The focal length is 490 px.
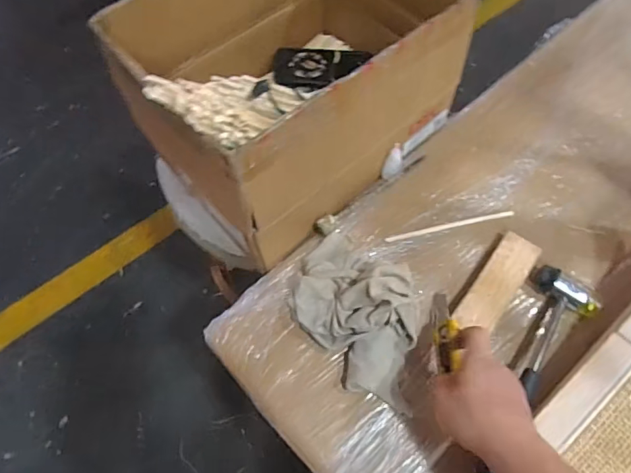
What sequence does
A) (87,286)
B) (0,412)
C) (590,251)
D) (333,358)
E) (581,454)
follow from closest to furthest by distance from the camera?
(581,454), (333,358), (590,251), (0,412), (87,286)

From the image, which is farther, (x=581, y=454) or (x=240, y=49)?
(x=240, y=49)

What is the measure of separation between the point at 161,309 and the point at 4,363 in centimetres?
46.7

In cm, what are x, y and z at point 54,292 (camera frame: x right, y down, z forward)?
(-80.5, 17.2, 150.6)

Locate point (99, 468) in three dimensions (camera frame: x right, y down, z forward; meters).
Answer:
(-0.564, 0.608, 1.279)

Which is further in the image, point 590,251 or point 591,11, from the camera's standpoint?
point 591,11

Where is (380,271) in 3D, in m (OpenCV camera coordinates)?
(0.082, 0.045, 0.621)

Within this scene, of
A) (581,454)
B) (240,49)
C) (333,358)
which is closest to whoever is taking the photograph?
(581,454)

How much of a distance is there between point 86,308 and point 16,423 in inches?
13.74

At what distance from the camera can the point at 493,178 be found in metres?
0.751

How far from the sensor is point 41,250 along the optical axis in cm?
156.4

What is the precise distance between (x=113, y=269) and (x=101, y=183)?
12.84 inches

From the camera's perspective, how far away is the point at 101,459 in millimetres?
1288

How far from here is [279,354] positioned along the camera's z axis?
635 mm

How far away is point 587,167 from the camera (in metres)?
0.749

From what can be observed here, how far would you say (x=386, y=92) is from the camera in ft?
1.956

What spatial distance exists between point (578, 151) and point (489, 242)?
221 millimetres

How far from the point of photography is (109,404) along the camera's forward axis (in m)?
1.345

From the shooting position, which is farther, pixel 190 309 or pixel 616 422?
pixel 190 309

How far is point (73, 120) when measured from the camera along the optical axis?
170.2 cm

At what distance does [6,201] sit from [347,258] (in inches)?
57.02

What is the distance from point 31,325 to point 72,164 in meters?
0.559

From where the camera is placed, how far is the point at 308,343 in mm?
640
